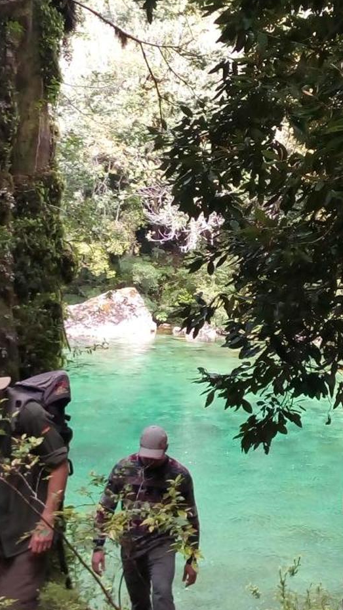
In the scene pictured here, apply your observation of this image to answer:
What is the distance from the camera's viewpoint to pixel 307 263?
3.06 m

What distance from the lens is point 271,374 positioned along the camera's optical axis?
3116 mm

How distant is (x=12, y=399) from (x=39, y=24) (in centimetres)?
426

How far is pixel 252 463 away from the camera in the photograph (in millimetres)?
14762

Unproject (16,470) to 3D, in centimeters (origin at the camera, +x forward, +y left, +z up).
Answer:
(261, 51, -54)

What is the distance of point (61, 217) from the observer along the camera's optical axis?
709 cm

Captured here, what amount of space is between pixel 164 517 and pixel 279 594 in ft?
18.4

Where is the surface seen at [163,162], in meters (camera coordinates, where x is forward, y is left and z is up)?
(3.97, 0.04, 0.72)

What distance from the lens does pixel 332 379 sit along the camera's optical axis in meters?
3.14

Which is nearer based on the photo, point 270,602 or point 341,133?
point 341,133

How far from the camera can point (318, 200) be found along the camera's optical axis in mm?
2737

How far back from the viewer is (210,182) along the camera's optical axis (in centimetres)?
381

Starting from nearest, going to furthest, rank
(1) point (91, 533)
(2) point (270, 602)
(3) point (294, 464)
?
(1) point (91, 533)
(2) point (270, 602)
(3) point (294, 464)

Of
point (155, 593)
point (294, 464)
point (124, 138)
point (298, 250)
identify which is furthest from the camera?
point (124, 138)

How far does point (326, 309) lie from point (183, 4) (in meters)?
8.88

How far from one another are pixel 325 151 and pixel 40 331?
159 inches

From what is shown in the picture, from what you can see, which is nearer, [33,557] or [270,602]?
[33,557]

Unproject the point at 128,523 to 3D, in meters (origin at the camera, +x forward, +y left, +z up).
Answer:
(2.42, 0.13, -0.67)

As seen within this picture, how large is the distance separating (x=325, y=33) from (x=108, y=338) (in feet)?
70.1

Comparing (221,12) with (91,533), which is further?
(221,12)

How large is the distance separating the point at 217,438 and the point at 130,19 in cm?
850

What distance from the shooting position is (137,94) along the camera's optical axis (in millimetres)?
16136

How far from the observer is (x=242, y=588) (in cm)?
1004
